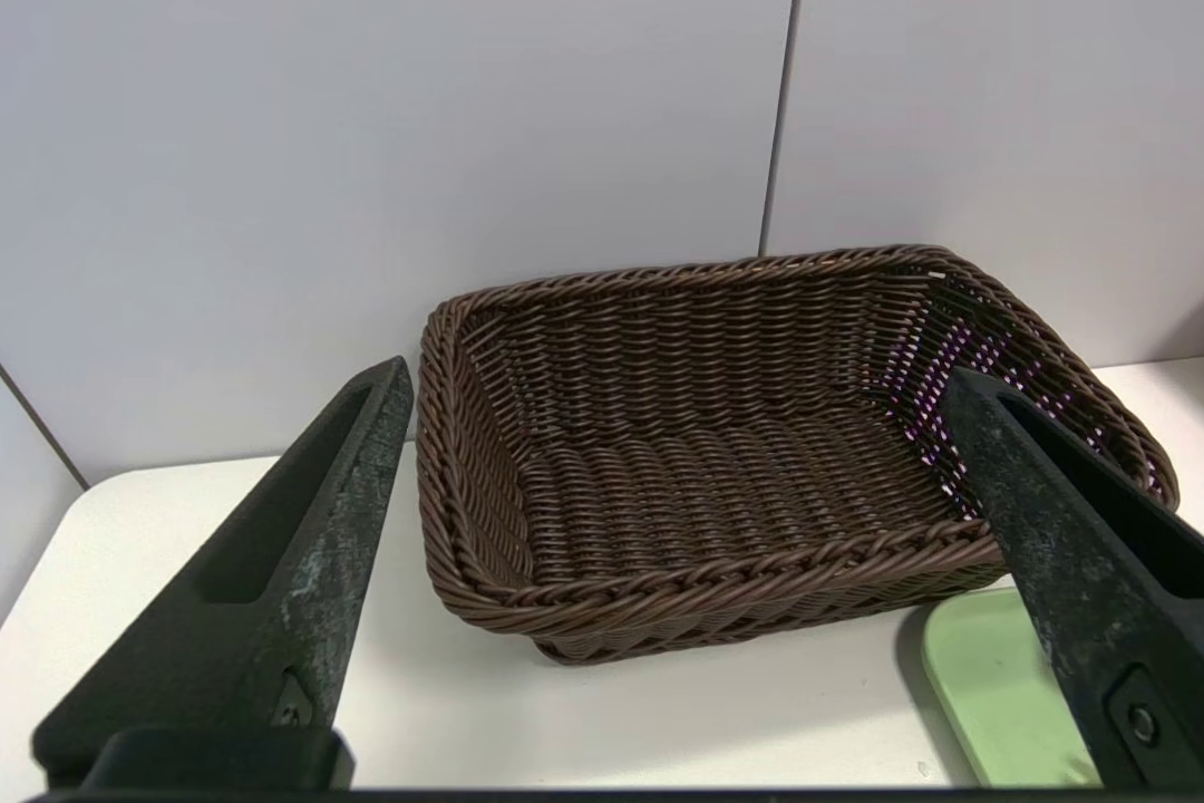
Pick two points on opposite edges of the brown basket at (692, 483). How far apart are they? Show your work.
Real span ≈ 18.7 cm
Edge pixels: (763, 259), (816, 623)
Apparent span = √((816 − 763)² + (623 − 259)²) = 368 px
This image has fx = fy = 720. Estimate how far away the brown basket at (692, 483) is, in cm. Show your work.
Depth = focal length × real span ÷ apparent span = 720 × 18.7 ÷ 368 = 36.6 cm
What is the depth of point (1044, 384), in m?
0.339
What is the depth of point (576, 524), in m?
0.379
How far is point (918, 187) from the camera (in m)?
0.382
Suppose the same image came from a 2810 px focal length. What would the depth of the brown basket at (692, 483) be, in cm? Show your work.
Depth = focal length × real span ÷ apparent span = 2810 × 18.7 ÷ 368 = 142.8 cm
